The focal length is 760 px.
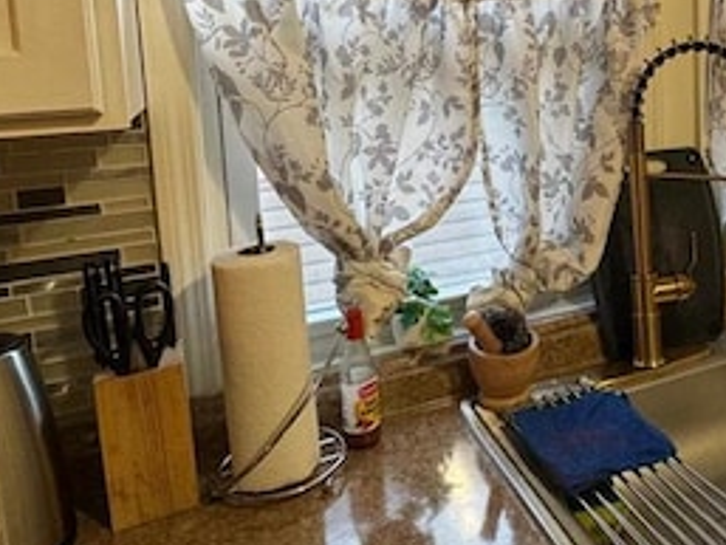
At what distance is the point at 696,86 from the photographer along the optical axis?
48.6 inches

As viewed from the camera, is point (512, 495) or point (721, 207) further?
point (721, 207)

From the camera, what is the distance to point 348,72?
106 cm

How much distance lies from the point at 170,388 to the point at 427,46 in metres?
0.54

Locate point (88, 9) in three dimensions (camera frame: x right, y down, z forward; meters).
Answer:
(-0.23, -0.24, 0.72)

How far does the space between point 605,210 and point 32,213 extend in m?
0.77

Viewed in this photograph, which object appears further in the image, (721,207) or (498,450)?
(721,207)

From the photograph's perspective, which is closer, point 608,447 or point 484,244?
point 608,447

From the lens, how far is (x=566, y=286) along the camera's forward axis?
1203mm

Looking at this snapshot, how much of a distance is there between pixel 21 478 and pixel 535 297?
708 mm

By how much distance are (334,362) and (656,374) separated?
50cm

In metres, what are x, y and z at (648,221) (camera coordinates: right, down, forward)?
(0.45, -0.07, 1.16)

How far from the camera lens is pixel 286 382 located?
101 cm

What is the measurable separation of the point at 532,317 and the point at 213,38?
26.8 inches

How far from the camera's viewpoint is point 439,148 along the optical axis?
44.2 inches

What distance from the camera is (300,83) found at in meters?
1.02

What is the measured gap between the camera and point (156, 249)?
44.0 inches

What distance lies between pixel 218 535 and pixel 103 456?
16cm

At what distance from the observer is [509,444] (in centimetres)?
107

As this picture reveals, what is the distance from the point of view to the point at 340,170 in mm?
1107

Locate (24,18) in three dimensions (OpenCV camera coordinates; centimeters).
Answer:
(-27, -22, 71)
